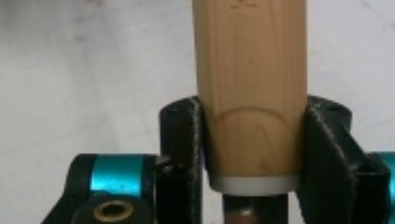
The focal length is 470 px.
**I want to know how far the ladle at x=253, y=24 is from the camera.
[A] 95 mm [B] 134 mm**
A

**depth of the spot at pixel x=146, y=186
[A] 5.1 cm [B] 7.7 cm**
B

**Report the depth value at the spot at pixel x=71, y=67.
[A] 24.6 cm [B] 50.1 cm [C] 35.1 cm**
C

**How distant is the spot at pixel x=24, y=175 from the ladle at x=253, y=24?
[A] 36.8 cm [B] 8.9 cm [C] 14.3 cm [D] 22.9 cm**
D

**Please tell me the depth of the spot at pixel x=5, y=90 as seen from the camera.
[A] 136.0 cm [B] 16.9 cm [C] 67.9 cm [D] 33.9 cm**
D

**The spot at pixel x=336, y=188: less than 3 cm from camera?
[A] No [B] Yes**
A

